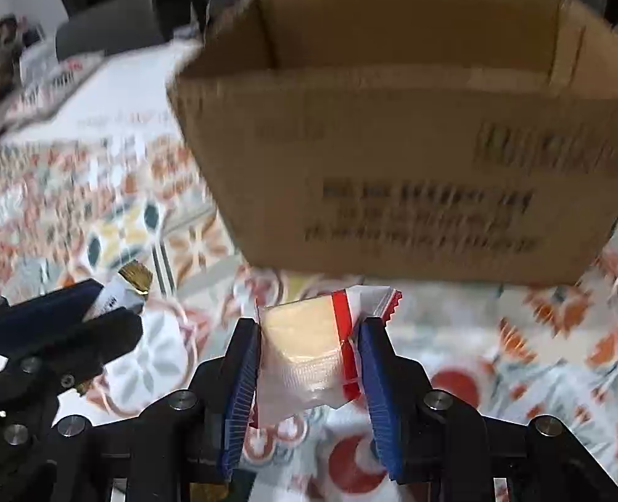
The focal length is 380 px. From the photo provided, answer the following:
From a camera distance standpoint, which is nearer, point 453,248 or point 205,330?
point 453,248

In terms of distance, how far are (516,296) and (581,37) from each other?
182mm

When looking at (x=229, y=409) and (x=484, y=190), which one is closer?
(x=229, y=409)

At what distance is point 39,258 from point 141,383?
0.218 meters

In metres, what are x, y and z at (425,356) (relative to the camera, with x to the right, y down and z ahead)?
(0.071, 0.065, 0.219)

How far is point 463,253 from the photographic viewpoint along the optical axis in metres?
0.208

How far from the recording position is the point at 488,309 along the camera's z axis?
0.747 ft

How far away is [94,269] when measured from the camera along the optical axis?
313mm

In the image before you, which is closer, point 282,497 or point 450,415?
point 450,415

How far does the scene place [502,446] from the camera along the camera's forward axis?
0.227ft

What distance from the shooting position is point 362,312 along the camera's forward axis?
137 millimetres

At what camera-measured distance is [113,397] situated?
0.235 meters

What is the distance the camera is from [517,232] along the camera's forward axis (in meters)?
0.182

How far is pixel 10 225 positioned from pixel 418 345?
50.1 centimetres

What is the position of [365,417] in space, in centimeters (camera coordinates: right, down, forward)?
(3.2, 9.7, 20.5)

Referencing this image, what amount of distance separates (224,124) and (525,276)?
0.199 meters

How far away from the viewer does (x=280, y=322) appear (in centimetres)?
13.4

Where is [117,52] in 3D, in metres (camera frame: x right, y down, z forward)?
(-0.467, -0.473, 0.743)

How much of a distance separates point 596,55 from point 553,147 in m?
0.105

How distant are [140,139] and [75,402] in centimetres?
32.4

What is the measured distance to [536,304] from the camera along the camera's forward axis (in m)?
0.221

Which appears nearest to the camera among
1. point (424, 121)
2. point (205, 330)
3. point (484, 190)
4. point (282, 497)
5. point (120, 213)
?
point (424, 121)

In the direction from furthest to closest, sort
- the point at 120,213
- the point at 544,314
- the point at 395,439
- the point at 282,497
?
the point at 120,213 > the point at 544,314 > the point at 282,497 > the point at 395,439
